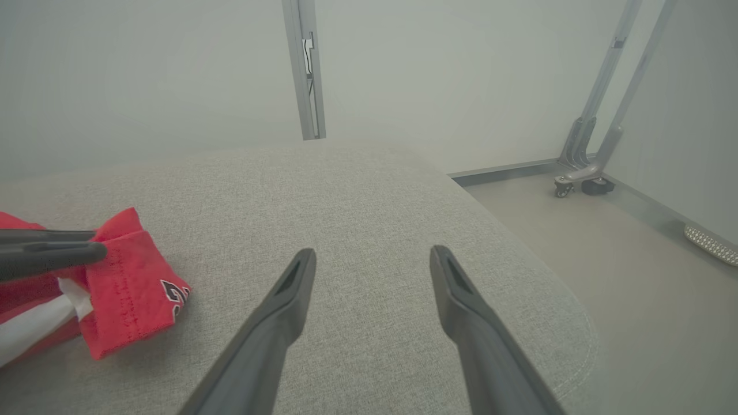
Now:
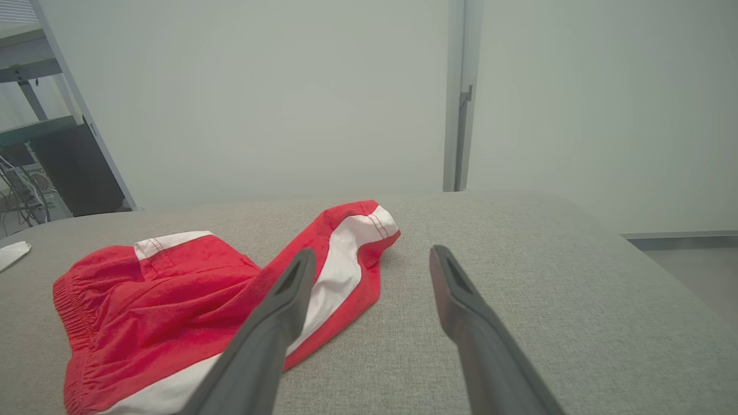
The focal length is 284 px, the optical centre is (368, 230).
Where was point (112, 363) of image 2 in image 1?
out of view
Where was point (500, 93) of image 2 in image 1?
[340, 38]
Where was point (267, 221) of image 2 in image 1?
[75, 188]
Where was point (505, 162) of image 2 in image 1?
[357, 109]
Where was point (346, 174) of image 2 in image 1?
[191, 130]
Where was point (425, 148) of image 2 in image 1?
[276, 97]
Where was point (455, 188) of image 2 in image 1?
[314, 137]
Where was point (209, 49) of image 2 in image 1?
out of view
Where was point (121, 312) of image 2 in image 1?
out of view
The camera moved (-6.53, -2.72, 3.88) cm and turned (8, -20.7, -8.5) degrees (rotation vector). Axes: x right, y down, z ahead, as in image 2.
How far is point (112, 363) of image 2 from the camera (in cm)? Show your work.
In image 1: out of view, so can't triangulate
Estimated depth ≈ 20.1 cm
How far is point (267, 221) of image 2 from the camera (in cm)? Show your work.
In image 1: (75, 188)
Lens distortion: too large to triangulate
Estimated depth ≈ 42.1 cm
